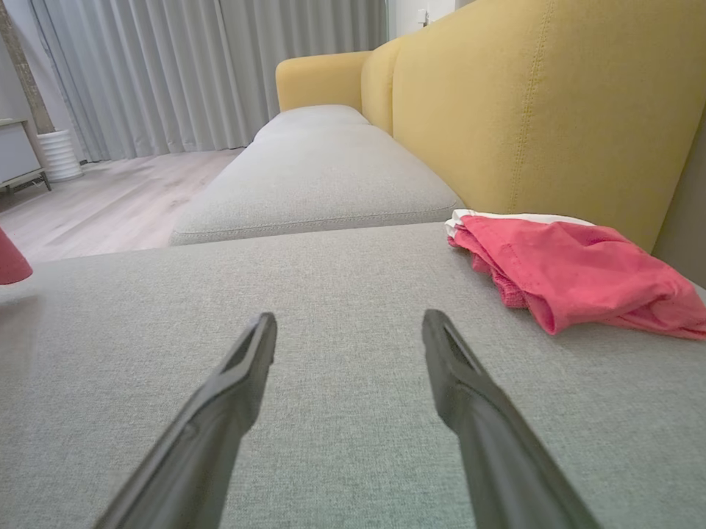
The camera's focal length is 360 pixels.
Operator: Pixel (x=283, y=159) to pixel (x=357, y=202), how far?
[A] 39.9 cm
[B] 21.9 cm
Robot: [A]
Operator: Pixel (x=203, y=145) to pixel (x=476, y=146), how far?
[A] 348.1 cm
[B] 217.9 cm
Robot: [A]
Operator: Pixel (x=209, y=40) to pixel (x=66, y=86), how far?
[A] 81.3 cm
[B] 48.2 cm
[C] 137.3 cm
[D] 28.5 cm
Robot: [C]
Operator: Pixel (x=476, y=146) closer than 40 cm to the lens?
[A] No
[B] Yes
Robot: [A]
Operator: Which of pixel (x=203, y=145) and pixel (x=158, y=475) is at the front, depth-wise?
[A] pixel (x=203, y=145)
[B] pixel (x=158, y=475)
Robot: [B]
